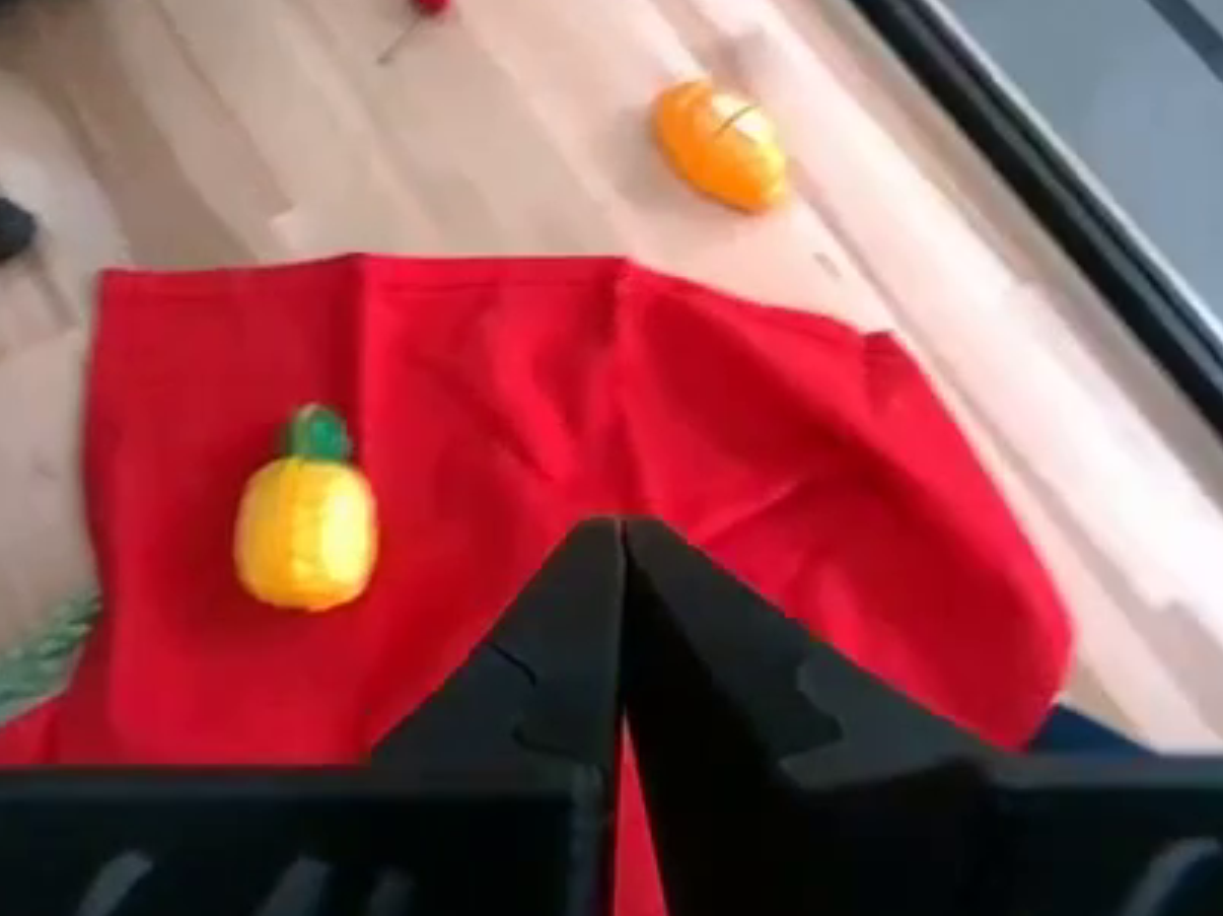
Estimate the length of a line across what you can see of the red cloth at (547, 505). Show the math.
Real size ≈ 35.8 cm
Edge pixels: (88, 513), (998, 499)
Size in pixels = √((998 - 88)² + (513 - 499)²) = 910 px
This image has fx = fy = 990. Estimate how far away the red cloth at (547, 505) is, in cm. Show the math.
Distance = focal length · real size / size in pixels = 990 · 35.8 / 910 = 38.9 cm
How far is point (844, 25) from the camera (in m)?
0.508
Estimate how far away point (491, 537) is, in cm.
38.3
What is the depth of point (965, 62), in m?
0.488
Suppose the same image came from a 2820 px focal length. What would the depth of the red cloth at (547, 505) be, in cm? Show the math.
Distance = focal length · real size / size in pixels = 2820 · 35.8 / 910 = 110.9 cm
